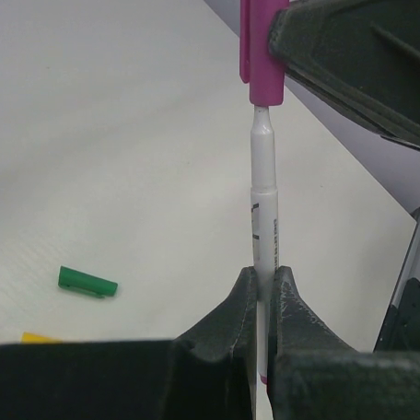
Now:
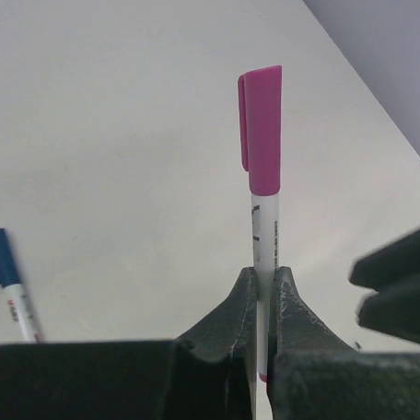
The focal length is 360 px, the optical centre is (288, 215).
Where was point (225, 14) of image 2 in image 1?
out of view
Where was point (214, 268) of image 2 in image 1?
[45, 231]
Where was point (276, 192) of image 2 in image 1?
moved
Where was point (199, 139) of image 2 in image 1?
[11, 90]
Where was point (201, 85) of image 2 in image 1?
[8, 28]
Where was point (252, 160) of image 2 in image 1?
moved
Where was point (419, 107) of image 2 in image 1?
hidden
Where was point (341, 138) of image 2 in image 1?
[203, 83]
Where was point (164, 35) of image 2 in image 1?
out of view
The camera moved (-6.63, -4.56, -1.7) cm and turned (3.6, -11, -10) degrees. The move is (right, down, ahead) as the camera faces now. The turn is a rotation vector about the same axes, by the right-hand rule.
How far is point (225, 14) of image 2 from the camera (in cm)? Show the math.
Same point in image 1: out of view, so can't triangulate
Depth by eye: about 52.0 cm
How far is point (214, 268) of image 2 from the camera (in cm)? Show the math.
Same point in image 1: (45, 231)
Lens distortion: small
Without the rotation = (45, 231) rotated by (-3.6, 11, 10) degrees = (134, 218)
Disparity in x = 134 - 214 = -80 px
Pixels from centre = 134 - 288 = -154 px
Depth = (focal length * move right - pixels from centre * move ahead) / disparity = (360 * (-6.63) - (-154) * (-1.7)) / (-80) = (-2386.8 - 261.8) / (-80) = -2648.6 / (-80) = 33.1 cm
